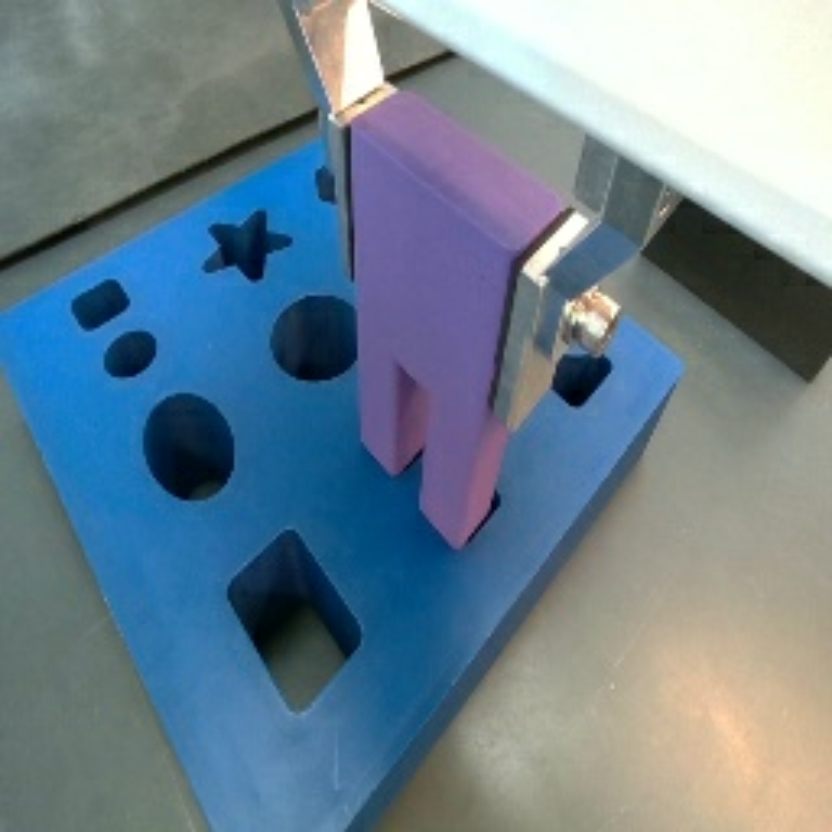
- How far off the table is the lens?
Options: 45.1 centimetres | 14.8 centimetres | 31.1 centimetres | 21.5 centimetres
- 21.5 centimetres
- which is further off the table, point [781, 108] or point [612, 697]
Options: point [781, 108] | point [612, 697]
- point [781, 108]
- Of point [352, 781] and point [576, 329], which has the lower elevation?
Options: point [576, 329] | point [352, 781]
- point [352, 781]
